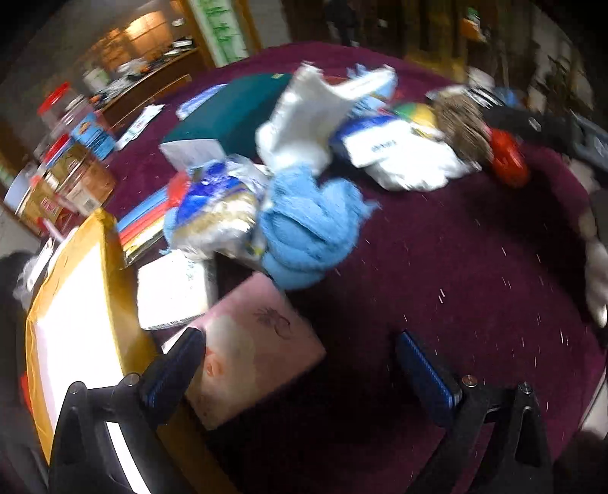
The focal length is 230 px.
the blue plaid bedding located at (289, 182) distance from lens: No blue plaid bedding in view
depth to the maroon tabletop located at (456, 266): 12.3 cm
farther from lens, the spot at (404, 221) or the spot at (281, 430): The spot at (404, 221)
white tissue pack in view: Y
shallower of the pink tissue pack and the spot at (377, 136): The pink tissue pack
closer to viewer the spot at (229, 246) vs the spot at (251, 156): The spot at (229, 246)
